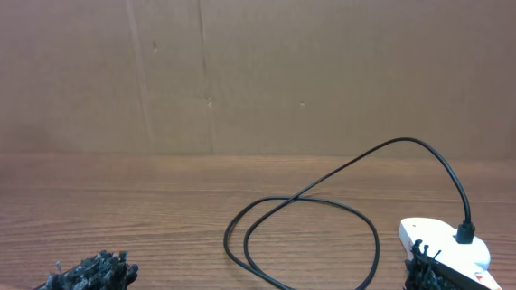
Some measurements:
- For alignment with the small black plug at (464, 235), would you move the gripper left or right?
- right
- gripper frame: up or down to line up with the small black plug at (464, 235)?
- down
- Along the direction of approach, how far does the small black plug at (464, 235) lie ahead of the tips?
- 160 millimeters
